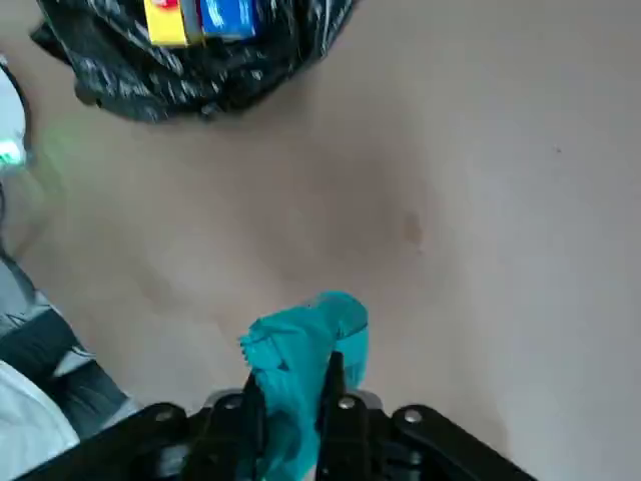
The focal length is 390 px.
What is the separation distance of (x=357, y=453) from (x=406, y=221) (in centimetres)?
46.8

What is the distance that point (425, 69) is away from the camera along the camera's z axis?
426mm

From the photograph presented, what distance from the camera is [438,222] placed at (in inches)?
20.56

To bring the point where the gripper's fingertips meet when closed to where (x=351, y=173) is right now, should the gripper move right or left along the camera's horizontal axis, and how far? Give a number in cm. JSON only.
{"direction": "right", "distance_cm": 4.6}

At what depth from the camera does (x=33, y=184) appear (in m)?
0.608

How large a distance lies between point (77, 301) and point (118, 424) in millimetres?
765

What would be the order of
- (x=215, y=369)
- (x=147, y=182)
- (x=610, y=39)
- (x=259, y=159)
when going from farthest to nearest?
1. (x=215, y=369)
2. (x=147, y=182)
3. (x=259, y=159)
4. (x=610, y=39)

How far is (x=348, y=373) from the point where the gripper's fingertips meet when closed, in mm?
23

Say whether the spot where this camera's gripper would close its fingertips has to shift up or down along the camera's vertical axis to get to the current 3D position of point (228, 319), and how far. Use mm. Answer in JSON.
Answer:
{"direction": "down", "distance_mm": 80}

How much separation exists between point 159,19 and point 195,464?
0.402 metres

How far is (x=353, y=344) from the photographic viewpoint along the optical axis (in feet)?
0.583

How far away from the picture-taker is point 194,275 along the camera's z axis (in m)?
0.651

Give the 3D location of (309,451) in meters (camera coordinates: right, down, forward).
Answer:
(-0.004, 0.067, 0.127)

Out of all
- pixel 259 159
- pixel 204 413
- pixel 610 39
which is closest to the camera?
pixel 204 413

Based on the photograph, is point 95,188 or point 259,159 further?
point 95,188

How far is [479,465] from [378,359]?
0.617 m

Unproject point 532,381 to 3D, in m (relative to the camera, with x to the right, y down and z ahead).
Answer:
(0.351, 0.226, 0.644)

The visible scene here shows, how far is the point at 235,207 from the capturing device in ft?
1.859

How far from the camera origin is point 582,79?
404mm

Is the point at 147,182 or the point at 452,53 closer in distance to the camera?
the point at 452,53

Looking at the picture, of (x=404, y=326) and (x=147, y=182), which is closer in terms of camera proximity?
(x=147, y=182)

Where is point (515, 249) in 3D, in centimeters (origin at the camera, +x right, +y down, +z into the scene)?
(26.0, 0.4, 52.1)

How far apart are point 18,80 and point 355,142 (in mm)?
461

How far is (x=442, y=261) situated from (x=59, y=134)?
57.7cm

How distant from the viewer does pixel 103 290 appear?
71.0 cm

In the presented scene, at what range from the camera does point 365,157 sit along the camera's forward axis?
49.2cm

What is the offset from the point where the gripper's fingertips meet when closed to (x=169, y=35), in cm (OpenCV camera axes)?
(-13.7, -25.1, 21.1)
